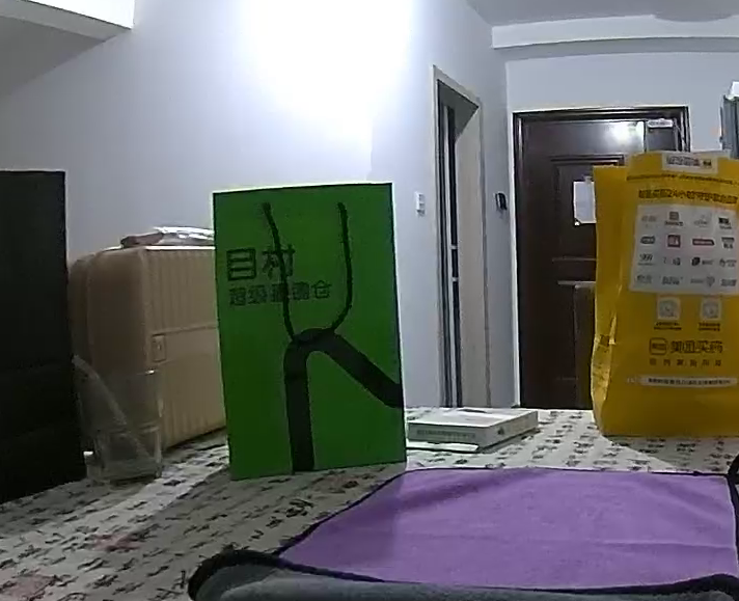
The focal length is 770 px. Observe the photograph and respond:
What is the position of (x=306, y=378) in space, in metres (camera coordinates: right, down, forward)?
(-0.059, 0.072, 0.722)

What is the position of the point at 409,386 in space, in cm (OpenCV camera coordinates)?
(18.9, 40.8, 363.5)

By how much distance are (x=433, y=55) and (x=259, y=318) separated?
3636 mm

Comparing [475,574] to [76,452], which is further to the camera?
[76,452]

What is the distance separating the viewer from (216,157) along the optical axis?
358.4 cm

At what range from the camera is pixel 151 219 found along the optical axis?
146.47 inches

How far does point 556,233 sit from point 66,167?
313.1 centimetres

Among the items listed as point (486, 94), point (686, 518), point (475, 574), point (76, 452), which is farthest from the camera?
point (486, 94)

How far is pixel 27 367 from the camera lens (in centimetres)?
72.1

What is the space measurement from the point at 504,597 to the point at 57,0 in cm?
383.2

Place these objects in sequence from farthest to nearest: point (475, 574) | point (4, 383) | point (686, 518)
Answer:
1. point (4, 383)
2. point (686, 518)
3. point (475, 574)

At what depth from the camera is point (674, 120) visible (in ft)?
15.863

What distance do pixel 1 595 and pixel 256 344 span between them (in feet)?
1.117

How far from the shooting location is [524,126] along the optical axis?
527.6cm

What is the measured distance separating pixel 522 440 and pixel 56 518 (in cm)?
48.2

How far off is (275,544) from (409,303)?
3.214 metres

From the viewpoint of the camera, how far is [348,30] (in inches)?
133.01

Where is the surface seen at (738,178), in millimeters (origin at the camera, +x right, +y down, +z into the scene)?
(380, -149, 755)

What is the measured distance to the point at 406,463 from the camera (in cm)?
72.8

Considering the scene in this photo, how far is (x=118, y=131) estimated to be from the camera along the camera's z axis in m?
3.836

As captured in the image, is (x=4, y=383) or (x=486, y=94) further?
(x=486, y=94)

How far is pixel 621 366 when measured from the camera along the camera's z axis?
78.7 cm
